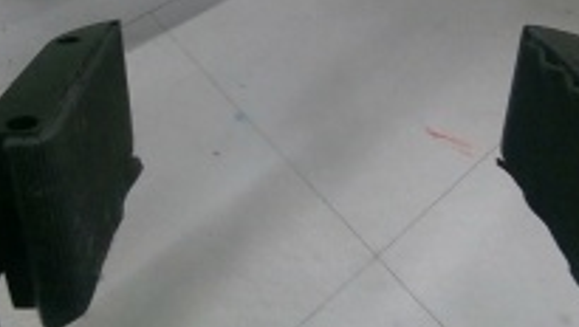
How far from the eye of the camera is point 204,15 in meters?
0.176

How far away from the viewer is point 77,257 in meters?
0.083

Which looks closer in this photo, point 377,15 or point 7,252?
point 7,252

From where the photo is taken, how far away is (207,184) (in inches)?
5.93

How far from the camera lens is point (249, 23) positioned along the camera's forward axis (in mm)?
177

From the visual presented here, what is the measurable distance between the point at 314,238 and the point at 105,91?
0.069 metres

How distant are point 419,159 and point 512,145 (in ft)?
0.187

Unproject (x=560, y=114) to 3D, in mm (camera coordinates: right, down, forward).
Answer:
(41, -8, 93)

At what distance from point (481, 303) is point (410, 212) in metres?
0.027

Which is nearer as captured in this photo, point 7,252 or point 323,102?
point 7,252

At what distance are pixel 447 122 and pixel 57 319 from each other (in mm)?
120

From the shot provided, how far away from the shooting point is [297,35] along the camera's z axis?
17.8 centimetres

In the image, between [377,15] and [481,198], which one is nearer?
[481,198]

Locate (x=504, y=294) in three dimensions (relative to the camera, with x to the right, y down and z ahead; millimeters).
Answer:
(52, 32, 151)

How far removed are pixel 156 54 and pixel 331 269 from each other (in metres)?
0.074

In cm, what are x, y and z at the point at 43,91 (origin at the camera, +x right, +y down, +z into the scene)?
(-3.4, -1.0, 8.4)

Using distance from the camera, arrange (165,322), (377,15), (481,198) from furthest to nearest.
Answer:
1. (377,15)
2. (481,198)
3. (165,322)

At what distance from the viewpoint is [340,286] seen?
14.4 cm

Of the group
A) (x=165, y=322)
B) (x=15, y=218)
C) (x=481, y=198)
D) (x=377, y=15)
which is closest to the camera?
(x=15, y=218)

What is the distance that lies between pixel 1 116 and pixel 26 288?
2.4 centimetres

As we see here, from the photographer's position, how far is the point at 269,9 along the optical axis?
18.1 centimetres

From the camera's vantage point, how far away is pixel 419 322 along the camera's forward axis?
0.143 metres

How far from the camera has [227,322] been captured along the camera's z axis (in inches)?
5.35
